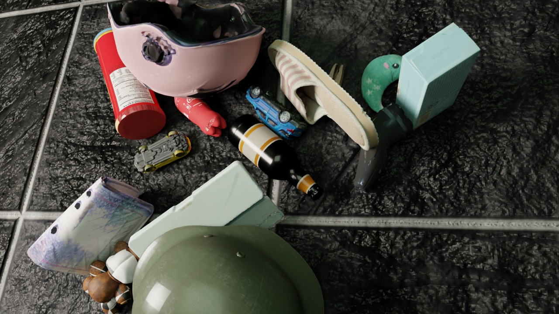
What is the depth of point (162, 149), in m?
0.70
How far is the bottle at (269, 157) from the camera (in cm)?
63.4
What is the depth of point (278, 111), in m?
0.65
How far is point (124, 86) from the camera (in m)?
0.71
